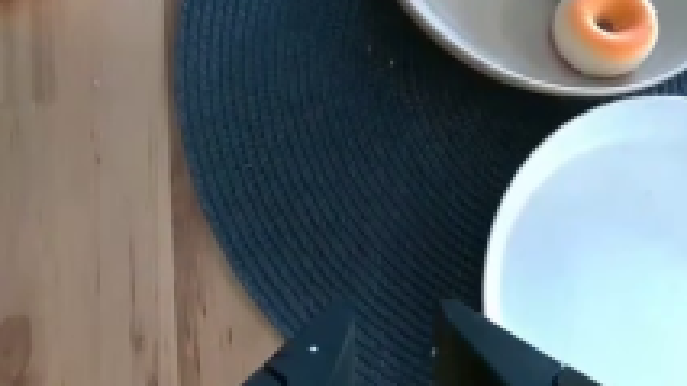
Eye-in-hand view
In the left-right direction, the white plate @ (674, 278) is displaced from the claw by 14.4cm right.
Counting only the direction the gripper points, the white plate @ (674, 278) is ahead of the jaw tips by 13.7cm.
